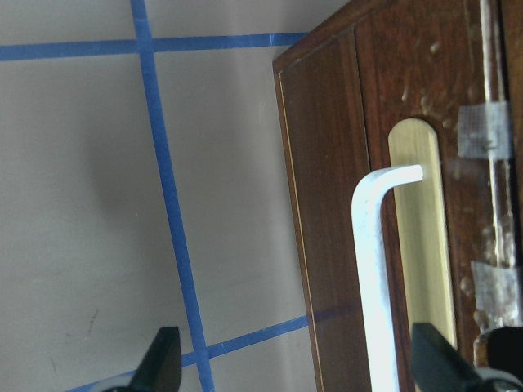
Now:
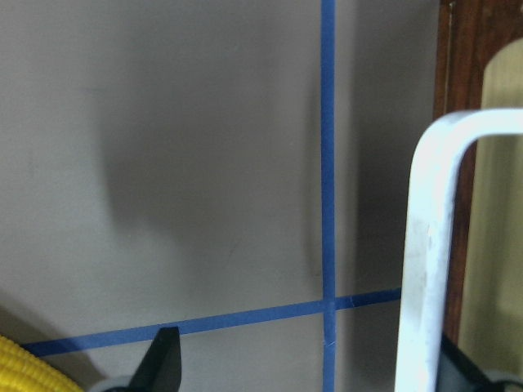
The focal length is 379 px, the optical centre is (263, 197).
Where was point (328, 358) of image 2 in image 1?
out of view
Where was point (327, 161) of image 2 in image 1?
[175, 224]
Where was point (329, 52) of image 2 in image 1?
[160, 130]
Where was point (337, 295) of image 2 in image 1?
[207, 344]
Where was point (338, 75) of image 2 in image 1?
[173, 148]
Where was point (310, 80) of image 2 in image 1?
[145, 156]
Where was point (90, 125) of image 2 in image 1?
out of view
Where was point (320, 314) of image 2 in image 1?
[194, 366]
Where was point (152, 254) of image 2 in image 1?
[10, 336]
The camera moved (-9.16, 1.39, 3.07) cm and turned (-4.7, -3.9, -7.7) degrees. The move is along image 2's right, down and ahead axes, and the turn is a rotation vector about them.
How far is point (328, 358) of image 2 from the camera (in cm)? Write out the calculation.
Same point in image 1: out of view, so can't triangulate
Depth ≈ 29.0 cm
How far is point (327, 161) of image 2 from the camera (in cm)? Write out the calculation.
Same point in image 1: (175, 224)
Lens distortion: small
With the camera's turn undone = (175, 224) rotated by (4.7, 3.9, 7.7) degrees = (201, 183)
Disparity in x = 201 - 327 = -126 px
Pixels from centre = 201 - 263 = -62 px
Depth = (focal length × move right - pixels from centre × move ahead) / disparity = (379 × (-9.16) - (-62) × 3.07) / (-126) = (-3471.64 - (-190.34)) / (-126) = -3281.3 / (-126) = 26.0 cm
